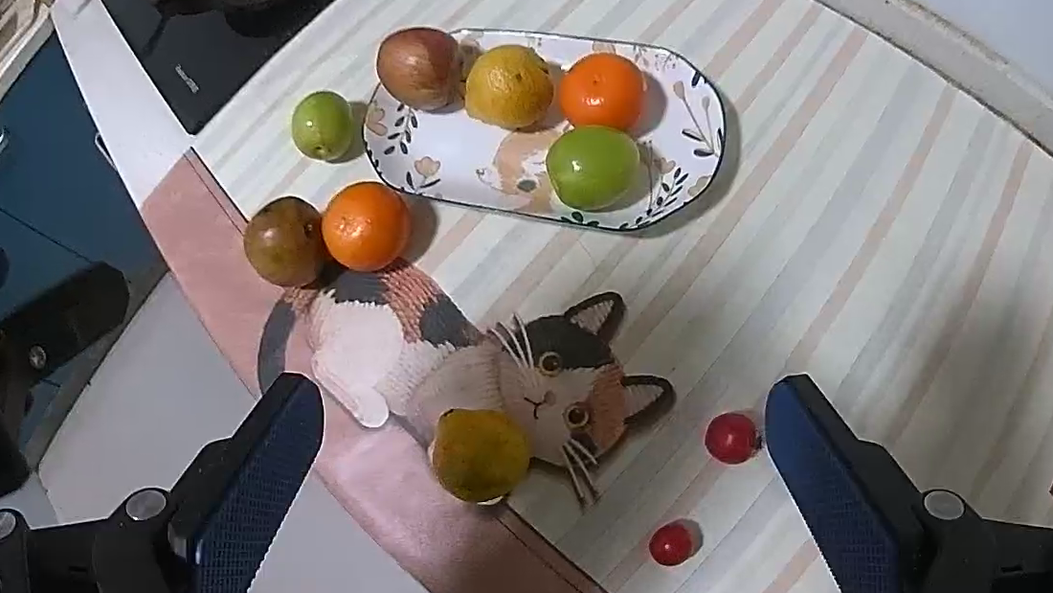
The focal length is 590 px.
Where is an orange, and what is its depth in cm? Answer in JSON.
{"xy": [367, 225], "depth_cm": 38.9}
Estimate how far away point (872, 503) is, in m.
0.069
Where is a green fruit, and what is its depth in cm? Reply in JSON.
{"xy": [591, 165], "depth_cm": 37.1}
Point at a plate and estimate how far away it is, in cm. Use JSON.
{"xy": [447, 156], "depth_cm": 44.9}
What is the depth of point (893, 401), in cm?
32.4
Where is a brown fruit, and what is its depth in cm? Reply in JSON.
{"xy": [282, 242], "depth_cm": 38.7}
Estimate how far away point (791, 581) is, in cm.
29.0
